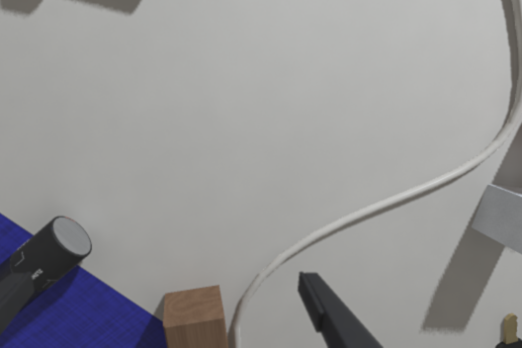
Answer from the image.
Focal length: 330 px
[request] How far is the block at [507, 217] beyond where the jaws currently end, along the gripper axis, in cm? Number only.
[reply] 7.2
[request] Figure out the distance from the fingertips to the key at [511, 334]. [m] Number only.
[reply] 0.274
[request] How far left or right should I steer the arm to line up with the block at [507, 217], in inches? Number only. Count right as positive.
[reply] +7.3
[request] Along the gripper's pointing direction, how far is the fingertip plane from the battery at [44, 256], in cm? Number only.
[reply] 5.1
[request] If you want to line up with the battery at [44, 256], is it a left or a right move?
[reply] left
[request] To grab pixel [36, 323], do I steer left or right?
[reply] left
